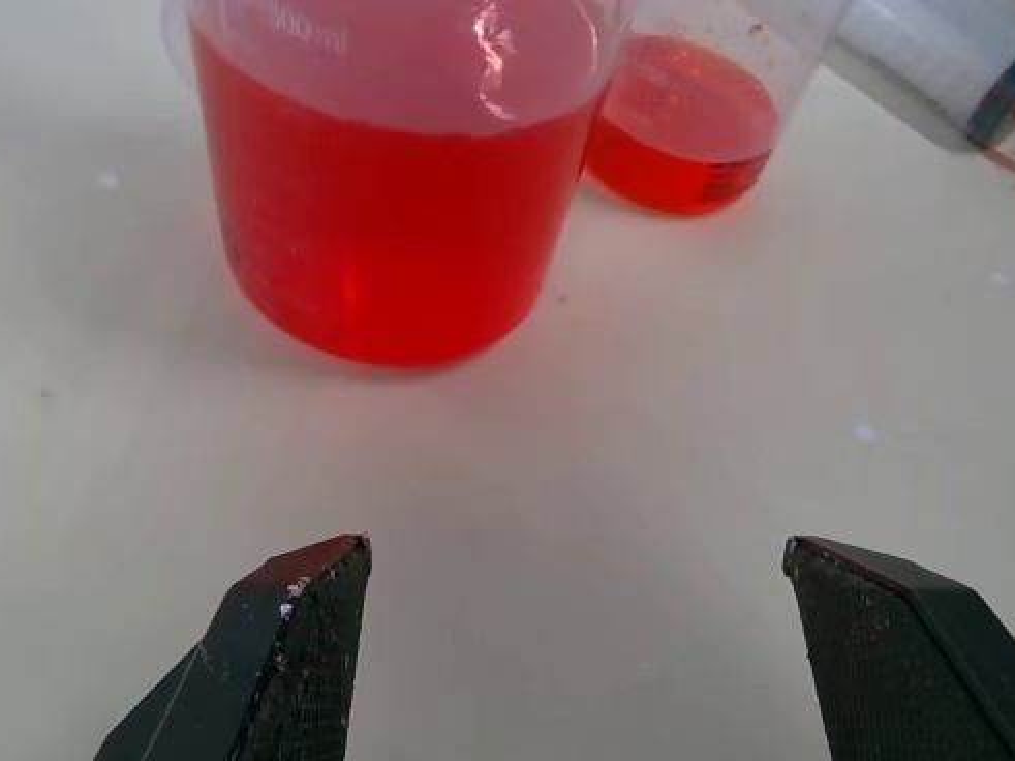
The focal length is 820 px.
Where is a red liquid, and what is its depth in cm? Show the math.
Location: (685, 133)
Edges: (656, 208), (715, 53)
Apparent size = √((715 - 656)² + (208 - 53)²) = 166 px
Physical size ≈ 4.7 cm
Depth = focal length · physical size / apparent size = 820 · 4.7 / 166 = 23.2 cm
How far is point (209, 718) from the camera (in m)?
0.063
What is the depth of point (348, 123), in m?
0.140
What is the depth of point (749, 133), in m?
0.235
